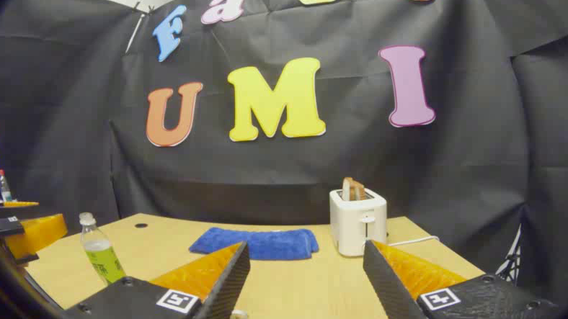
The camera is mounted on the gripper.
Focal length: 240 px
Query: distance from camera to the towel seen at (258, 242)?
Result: 24.9 inches, roughly.
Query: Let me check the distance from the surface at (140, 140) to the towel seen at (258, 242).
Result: Estimated: 30.5 inches.
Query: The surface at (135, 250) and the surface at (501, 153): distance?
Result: Close to 45.7 inches.
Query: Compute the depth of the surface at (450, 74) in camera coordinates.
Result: Maybe 21.7 inches.
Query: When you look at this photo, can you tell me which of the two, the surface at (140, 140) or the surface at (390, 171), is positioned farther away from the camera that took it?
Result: I think the surface at (140, 140).
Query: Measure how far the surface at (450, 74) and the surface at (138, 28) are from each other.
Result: About 69.1 inches.
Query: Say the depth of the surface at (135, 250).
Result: I'd say 21.6 inches.
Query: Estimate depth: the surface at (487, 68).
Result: Estimated at 18.9 inches.
